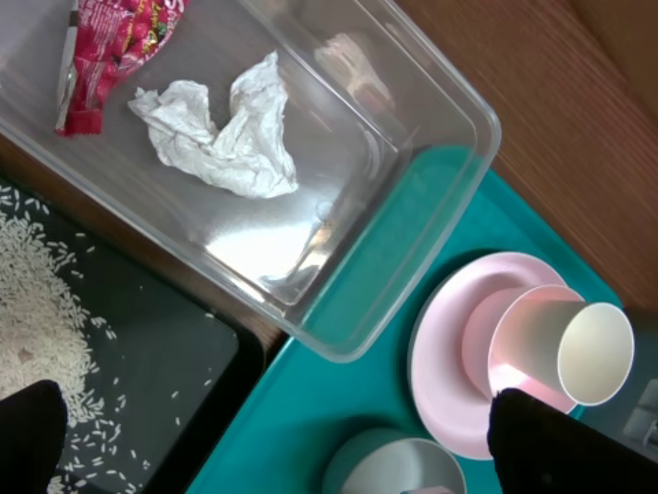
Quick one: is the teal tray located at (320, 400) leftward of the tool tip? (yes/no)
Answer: No
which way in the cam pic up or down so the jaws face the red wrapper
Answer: Up
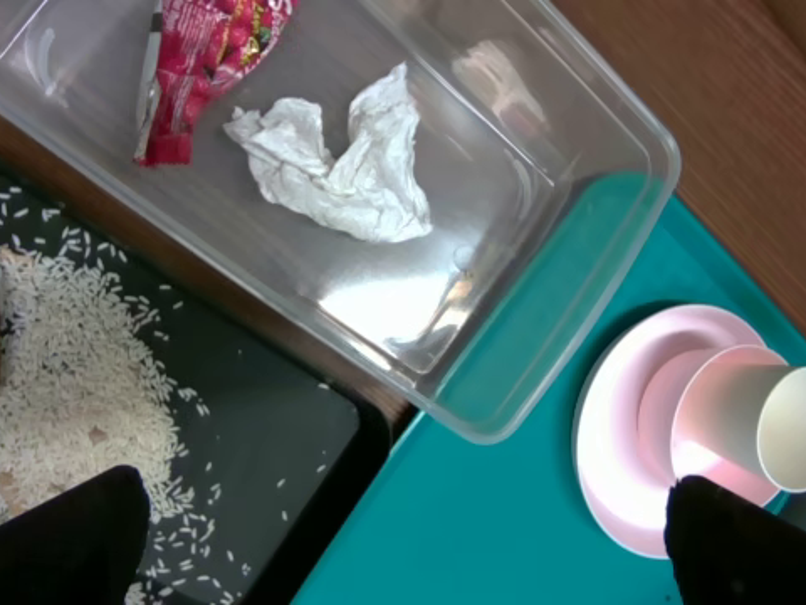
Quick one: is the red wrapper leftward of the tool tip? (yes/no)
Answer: Yes
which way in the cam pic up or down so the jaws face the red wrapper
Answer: Up
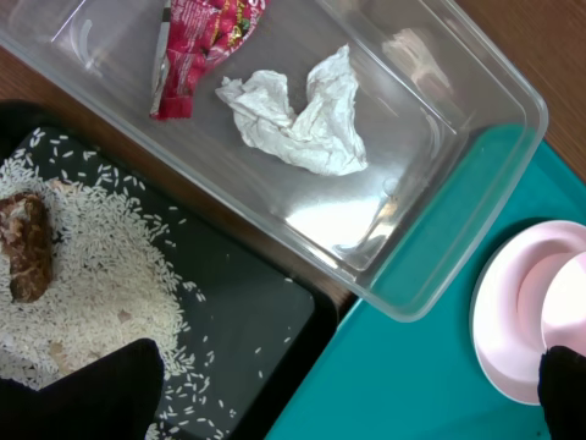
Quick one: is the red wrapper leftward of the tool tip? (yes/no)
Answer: Yes
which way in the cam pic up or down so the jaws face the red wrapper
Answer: Up
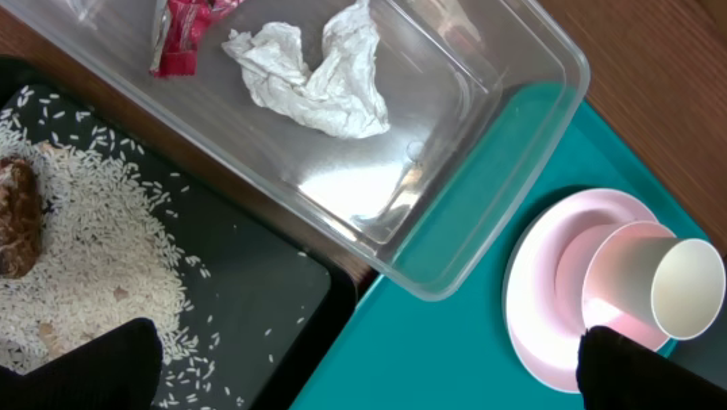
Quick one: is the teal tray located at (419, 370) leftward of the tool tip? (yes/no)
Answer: No
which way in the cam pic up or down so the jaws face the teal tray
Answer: Down
